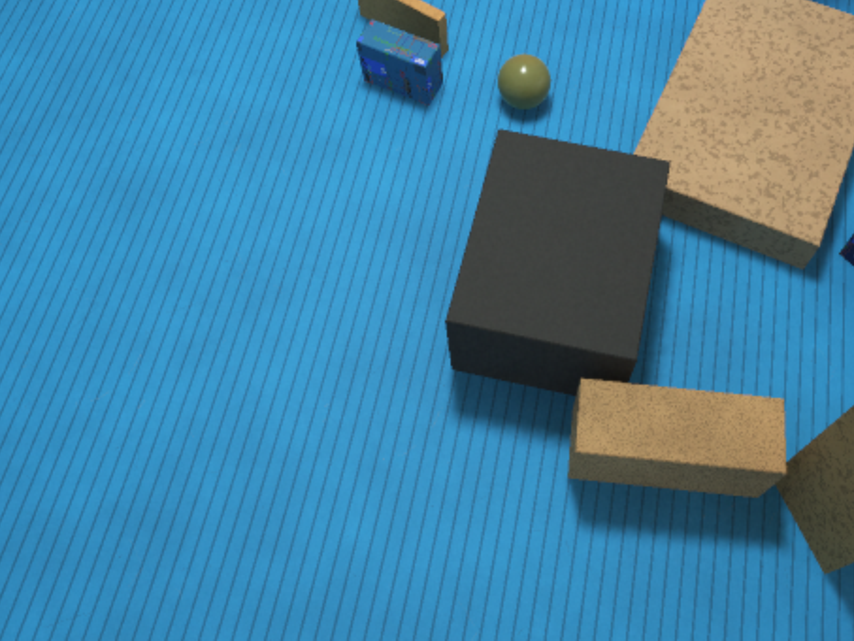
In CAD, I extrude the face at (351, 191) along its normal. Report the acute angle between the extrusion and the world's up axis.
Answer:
0 degrees.
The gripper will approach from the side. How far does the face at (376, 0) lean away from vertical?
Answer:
1 degree.
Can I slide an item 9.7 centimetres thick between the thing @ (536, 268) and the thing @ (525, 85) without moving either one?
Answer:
Nope.
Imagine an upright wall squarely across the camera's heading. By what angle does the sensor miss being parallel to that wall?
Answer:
66 degrees.
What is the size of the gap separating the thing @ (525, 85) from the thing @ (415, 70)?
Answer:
4.2 centimetres.
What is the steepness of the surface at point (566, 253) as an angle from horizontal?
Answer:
0 degrees.
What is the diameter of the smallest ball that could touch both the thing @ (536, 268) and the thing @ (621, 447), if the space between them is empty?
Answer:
0.6 centimetres.
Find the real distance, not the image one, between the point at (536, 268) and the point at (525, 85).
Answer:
17.4 centimetres.
